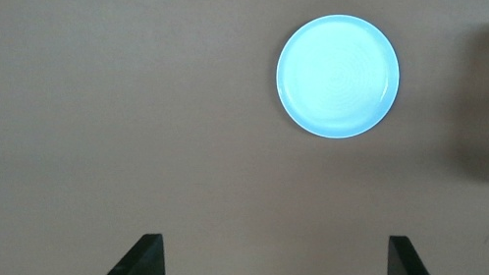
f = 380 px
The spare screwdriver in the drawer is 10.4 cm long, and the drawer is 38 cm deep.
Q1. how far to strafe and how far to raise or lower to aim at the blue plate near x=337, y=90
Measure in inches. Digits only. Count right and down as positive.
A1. [+2.7, -2.3]

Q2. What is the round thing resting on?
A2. The light blue plate is resting on a plain grey-brown surface.

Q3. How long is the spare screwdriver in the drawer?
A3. The spare screwdriver is 10.4 cm long.

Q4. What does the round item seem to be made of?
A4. Smooth plastic, by the look of it

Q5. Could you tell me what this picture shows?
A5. A round, light blue plate sits on an otherwise empty grey-brown surface, with two dark gripper tips showing at the bottom edge.

